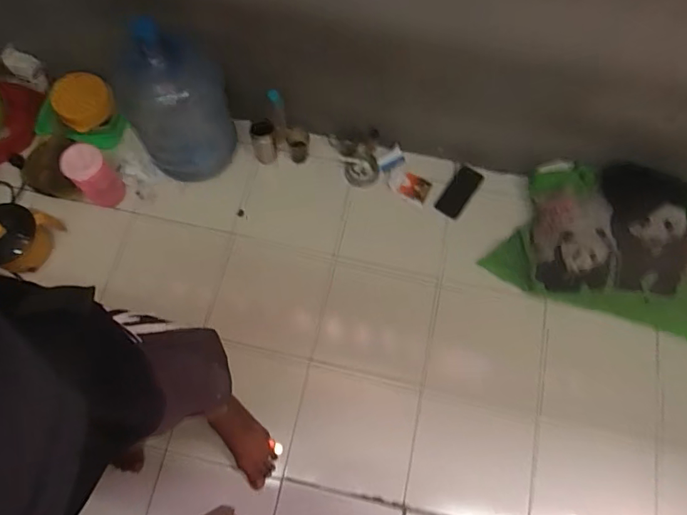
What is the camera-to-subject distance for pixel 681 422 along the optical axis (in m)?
1.312

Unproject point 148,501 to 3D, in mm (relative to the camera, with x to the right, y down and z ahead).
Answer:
(-469, 587, 1156)

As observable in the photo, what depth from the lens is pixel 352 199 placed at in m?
1.428

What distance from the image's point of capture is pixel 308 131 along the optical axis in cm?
143.5

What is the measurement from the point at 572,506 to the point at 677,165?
0.885 metres

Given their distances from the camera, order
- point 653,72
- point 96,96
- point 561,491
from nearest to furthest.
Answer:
point 653,72
point 561,491
point 96,96

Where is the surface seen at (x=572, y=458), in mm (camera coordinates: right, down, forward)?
(580, 512, 1285)

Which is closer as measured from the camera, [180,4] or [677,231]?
[180,4]

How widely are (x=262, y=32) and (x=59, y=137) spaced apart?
70.0 centimetres

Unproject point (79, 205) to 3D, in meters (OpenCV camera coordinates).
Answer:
(-0.759, -0.150, 1.380)

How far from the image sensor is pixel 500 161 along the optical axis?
4.629 feet

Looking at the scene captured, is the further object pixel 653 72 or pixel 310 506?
pixel 310 506

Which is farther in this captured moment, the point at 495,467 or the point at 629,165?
the point at 629,165

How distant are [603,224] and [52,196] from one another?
4.921 ft

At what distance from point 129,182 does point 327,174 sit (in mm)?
578

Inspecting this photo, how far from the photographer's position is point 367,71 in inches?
47.67

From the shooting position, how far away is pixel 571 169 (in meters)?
1.363

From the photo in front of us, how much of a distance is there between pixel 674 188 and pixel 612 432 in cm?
64.3

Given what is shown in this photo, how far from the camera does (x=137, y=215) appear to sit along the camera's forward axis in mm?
1398

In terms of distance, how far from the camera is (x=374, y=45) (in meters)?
1.143

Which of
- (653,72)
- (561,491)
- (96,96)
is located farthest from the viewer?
(96,96)

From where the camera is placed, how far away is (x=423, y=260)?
1.374 metres

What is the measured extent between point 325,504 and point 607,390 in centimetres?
79.3
